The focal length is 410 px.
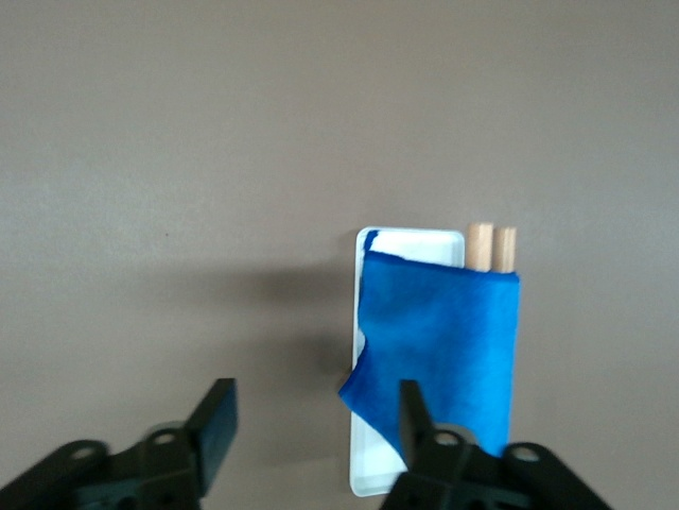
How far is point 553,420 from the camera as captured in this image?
1.430ft

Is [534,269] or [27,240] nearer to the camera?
[27,240]

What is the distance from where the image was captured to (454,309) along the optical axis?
0.260 m

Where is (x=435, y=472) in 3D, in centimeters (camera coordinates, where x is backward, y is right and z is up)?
(-10.0, 2.3, -5.2)

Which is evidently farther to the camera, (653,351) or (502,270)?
(653,351)

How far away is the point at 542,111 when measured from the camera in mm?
428

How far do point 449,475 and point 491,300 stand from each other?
16.5 centimetres

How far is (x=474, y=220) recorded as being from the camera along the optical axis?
406mm

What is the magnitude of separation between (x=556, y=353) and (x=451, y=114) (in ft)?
0.895

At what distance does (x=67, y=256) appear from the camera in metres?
0.305

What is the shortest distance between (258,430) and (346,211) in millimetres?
202

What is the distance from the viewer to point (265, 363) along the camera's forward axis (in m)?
0.348

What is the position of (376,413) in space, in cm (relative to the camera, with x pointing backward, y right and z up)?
(-31.8, 2.6, -11.9)

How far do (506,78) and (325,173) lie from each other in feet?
0.718

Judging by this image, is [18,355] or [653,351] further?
[653,351]

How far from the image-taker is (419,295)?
0.932ft

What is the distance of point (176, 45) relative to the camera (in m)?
0.325

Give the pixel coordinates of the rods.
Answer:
(491, 247)
